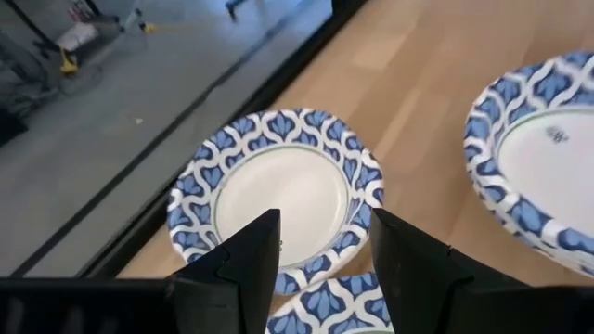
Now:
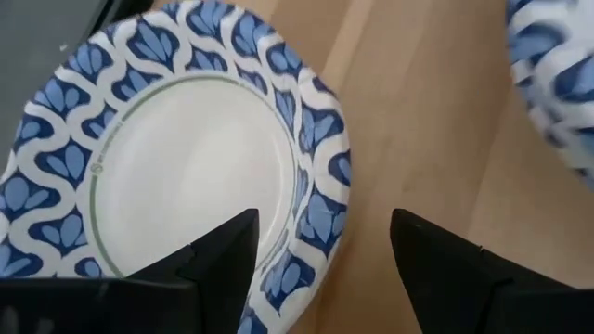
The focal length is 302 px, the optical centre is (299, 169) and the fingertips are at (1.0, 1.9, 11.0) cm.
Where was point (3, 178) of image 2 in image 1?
[184, 174]
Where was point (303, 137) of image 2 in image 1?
[358, 182]
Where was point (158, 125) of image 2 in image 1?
[266, 168]
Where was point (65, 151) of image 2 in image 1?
[213, 170]
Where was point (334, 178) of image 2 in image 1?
[375, 198]
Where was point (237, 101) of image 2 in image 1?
[317, 163]
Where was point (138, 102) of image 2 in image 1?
[257, 153]
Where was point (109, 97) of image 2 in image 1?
[244, 147]
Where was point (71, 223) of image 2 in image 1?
[205, 209]
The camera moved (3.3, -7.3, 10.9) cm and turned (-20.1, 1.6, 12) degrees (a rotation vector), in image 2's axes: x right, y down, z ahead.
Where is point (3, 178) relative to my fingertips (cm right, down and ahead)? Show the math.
In image 1: (184, 174)
Lens distortion: small
Without the rotation = (184, 174) rotated by (20.1, -1.6, -12) degrees = (161, 91)
Parallax in x = 161 − 3 = 158 px
Pixels from centre = 161 − 299 = -138 px
Depth = (focal length × move right − pixels from centre × move ahead) / parallax = (302 × 3.3 − (-138) × 10.9) / 158 = (996.6 − (-1504.2)) / 158 = 2500.8 / 158 = 15.8 cm
Right of the camera ≈ -15.7 cm
Down from the camera ≈ 0.5 cm
From the fingertips = (right, down, depth) − fingertips = (-15.7, 0.5, 15.8) − (1.0, 1.9, 11.0) = (-16.7, -1.4, 4.8) cm
If I closed now, would that point be between the fingertips? no
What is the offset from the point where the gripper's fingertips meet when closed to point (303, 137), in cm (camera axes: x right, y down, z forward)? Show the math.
In image 1: (358, 182)
Lens distortion: small
Without the rotation = (358, 182) rotated by (20.1, -1.6, -12) degrees = (342, 61)
Parallax in y = 61 − 137 = -76 px
Pixels from centre = 61 − 169 = -108 px
Depth = (focal length × move down − pixels from centre × move ahead) / parallax = (302 × (-7.3) − (-108) × 10.9) / (-76) = (-2204.6 − (-1177.2)) / (-76) = -1027.4 / (-76) = 13.5 cm
Right of the camera = (x − centre x) × depth / focal length = (303 − 299) × 13.5 / 302 = 0.2 cm
Down from the camera = (y − centre y) × depth / focal length = (137 − 169) × 13.5 / 302 = -1.4 cm
From the fingertips = (right, down, depth) − fingertips = (0.2, -1.4, 13.5) − (1.0, 1.9, 11.0) = (-0.8, -3.3, 2.5) cm
If I closed now, would that point be between the fingertips? no
